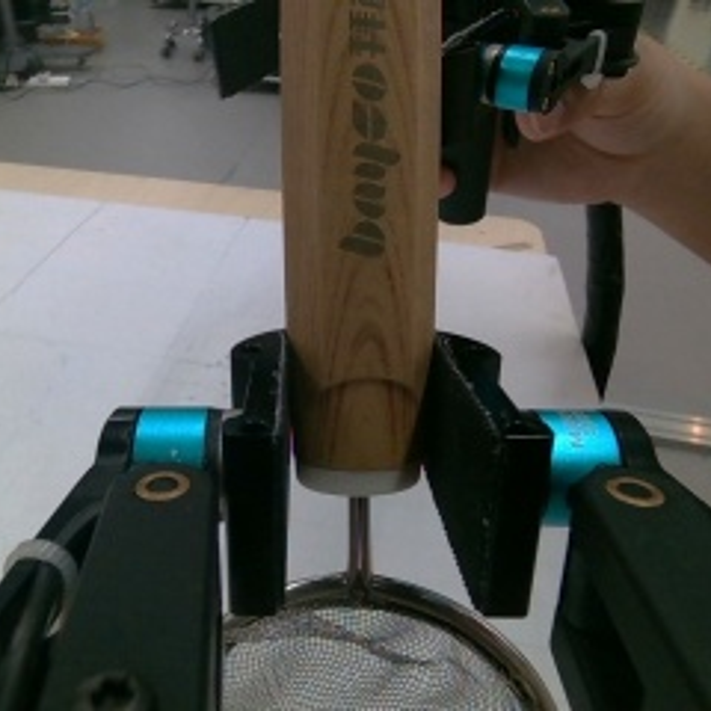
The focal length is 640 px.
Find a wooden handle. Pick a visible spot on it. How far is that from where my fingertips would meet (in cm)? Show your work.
Where the fingertips would meet: pixel (354, 391), depth ≈ 11.2 cm
Wooden handle: pixel (359, 66), depth ≈ 8.2 cm
Forward = object depth - fingertip depth = 8.2 - 11.2 = -3.0 cm
Right of the fingertips ≈ -0.2 cm
Down from the fingertips ≈ -4.4 cm
Distance = sqrt(forward^2 + right^2 + down^2) = sqrt((-3.0)^2 + (-0.2)^2 + (-4.4)^2) = 5.3 cm
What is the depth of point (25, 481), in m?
0.30
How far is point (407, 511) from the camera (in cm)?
29.4
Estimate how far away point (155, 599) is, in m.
0.05
